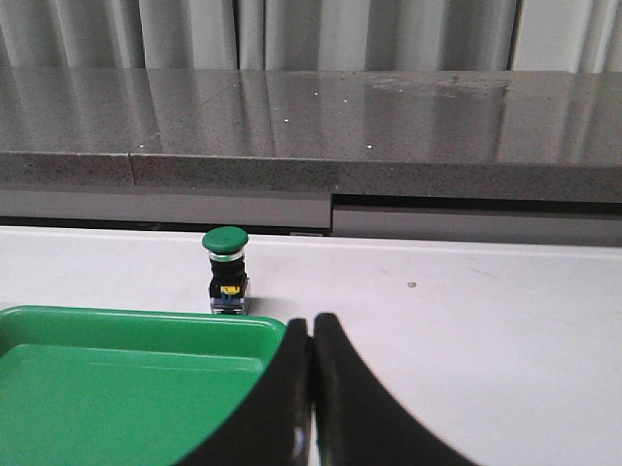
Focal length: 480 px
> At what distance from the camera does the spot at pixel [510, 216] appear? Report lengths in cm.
53.0 cm
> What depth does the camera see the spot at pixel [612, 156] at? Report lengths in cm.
50.9 cm
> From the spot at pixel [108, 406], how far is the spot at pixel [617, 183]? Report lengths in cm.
50.3 cm
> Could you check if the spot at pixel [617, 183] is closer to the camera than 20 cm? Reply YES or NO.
NO
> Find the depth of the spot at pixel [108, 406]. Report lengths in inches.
13.2 in
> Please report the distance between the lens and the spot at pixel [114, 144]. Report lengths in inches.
22.3 in
